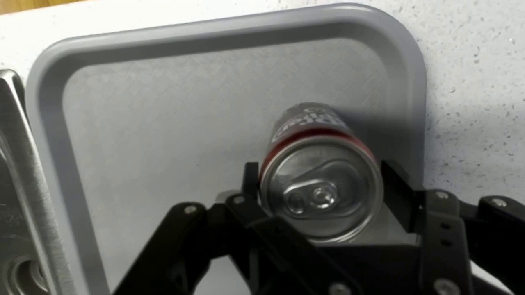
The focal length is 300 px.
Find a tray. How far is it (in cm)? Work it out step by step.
Pixel: (157, 100)
Opposite edges: (46, 177), (425, 79)
Size in pixels = sqrt((425 - 46)^2 + (177 - 79)^2) = 391 px
True size: about 30.8 cm
Distance = focal length * true size / size in pixels = 300 * 30.8 / 391 = 23.6 cm
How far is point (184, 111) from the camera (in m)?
0.241
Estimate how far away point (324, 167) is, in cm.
14.2
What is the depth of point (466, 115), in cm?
21.6
